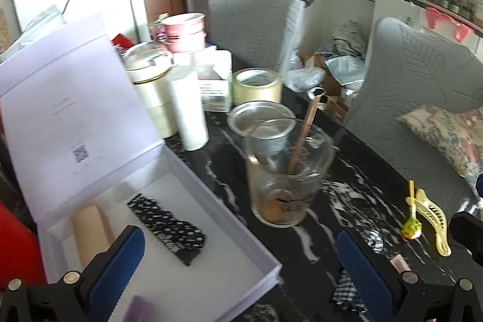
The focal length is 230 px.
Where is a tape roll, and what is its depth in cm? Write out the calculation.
Location: (268, 86)
Edges: (232, 87), (282, 84)
Size in the image = √((282 − 232)² + (87 − 84)²) = 50 px
Physical size ≈ 9.8 cm
Depth = focal length × physical size ÷ size in the image = 230 × 9.8 ÷ 50 = 45.1 cm
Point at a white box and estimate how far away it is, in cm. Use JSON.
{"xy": [73, 66], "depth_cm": 27.6}
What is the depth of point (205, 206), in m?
0.284
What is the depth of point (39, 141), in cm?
23.8
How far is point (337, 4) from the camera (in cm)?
166.8
